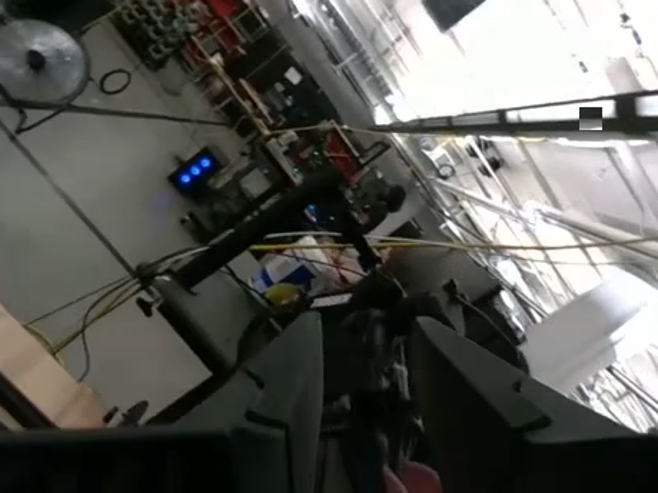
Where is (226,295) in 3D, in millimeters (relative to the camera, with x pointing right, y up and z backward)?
(-237, -113, -1073)

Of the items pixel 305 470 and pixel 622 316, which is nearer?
pixel 305 470

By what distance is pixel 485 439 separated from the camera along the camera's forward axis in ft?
0.224

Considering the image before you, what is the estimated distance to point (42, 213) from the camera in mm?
2355

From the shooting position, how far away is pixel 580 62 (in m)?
2.680

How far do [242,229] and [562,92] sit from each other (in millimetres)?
2867

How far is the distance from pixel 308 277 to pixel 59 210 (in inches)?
75.26

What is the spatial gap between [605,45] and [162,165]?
342.9 centimetres

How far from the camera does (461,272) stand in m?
0.979

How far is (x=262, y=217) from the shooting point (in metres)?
0.925

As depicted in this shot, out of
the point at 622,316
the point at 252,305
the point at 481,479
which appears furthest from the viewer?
the point at 622,316

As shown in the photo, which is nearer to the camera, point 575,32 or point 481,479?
point 481,479

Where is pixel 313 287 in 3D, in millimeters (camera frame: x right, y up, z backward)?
(-40, -110, -1223)

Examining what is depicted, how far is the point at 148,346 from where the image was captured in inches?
96.45

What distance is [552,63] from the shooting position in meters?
2.961

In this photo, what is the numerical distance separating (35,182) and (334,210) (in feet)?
7.239

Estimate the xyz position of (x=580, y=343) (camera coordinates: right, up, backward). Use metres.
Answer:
(2.223, -0.862, -4.051)

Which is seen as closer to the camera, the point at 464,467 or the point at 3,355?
the point at 464,467

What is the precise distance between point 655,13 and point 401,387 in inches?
107.69

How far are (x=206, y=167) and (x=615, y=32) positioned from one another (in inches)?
121.73

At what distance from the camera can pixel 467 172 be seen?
17.208ft

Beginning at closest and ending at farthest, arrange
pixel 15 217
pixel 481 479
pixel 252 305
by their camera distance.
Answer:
1. pixel 481 479
2. pixel 252 305
3. pixel 15 217

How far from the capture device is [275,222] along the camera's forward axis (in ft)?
3.040
